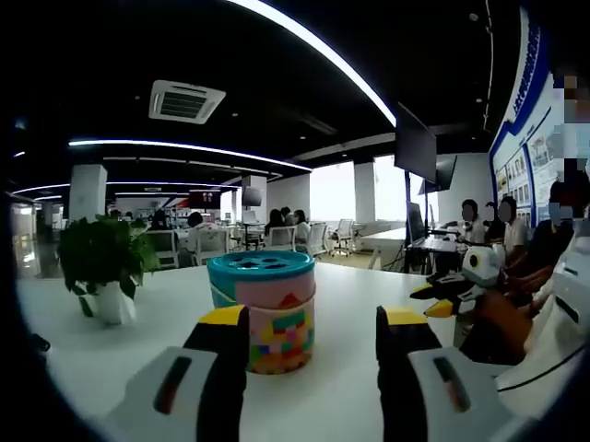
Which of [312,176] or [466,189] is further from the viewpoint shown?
[312,176]

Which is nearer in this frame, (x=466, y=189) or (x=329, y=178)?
(x=466, y=189)

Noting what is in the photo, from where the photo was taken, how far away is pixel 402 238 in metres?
2.239

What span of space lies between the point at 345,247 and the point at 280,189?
2873 millimetres

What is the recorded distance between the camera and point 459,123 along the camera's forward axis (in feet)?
8.423

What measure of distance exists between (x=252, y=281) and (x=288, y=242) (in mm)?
2594

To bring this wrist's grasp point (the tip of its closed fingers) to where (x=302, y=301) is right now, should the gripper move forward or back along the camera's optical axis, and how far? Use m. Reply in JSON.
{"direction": "forward", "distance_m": 0.165}

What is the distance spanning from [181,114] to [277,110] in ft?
5.463

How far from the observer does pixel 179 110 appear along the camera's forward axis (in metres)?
1.840

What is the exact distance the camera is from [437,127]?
2.856 m

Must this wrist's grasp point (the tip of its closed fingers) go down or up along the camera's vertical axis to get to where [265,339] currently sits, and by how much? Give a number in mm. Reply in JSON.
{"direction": "down", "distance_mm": 130}

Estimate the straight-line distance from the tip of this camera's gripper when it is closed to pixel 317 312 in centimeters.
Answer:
44.9

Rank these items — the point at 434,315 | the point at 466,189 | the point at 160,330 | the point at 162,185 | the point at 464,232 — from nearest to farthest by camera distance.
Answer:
the point at 434,315 < the point at 160,330 < the point at 464,232 < the point at 466,189 < the point at 162,185

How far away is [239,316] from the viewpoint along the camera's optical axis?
92 mm

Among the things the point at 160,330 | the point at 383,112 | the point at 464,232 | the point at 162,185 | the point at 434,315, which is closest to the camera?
the point at 434,315

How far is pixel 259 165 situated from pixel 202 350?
589.3cm

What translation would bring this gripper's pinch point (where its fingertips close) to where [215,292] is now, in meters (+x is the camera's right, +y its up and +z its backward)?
(-0.148, -0.061, -0.152)

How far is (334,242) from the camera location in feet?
16.010

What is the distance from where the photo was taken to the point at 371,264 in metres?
2.339

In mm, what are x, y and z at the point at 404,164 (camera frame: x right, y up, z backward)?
(476, 295, -848)

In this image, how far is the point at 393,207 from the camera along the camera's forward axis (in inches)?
181.10

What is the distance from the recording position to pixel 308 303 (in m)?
0.300

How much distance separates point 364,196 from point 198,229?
162.11 inches

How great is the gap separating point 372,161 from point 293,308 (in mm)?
5280

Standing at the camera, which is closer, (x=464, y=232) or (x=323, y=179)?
(x=464, y=232)

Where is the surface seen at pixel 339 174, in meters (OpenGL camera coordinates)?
(0.912, 1.425, -5.437)

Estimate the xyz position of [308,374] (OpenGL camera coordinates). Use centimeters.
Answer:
(0.1, -26.7, -26.9)
